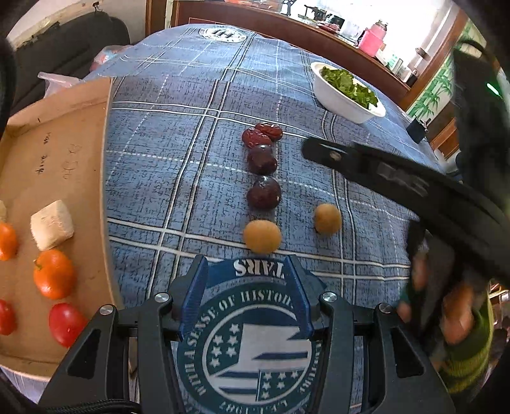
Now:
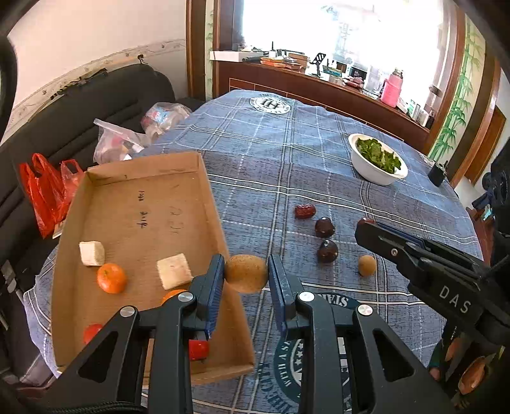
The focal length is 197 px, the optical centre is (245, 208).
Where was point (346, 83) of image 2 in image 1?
[319, 26]
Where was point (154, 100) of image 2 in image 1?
[104, 45]
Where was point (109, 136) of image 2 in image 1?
[54, 88]
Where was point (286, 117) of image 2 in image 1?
[239, 45]
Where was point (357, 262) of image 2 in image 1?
[312, 213]
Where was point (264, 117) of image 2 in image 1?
[211, 44]
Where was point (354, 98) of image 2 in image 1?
[327, 41]
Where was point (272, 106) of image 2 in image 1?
[224, 35]
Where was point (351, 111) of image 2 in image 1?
[321, 54]
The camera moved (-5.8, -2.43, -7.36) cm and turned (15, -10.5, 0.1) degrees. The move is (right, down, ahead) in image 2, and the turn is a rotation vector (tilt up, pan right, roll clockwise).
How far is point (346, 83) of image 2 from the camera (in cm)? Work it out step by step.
Same point in image 1: (319, 26)
Lens distortion: too large to triangulate
Estimated depth ≈ 69.3 cm
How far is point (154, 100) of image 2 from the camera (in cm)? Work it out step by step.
Same point in image 1: (104, 45)
Lens distortion: too large to triangulate
Estimated depth ≈ 94.0 cm
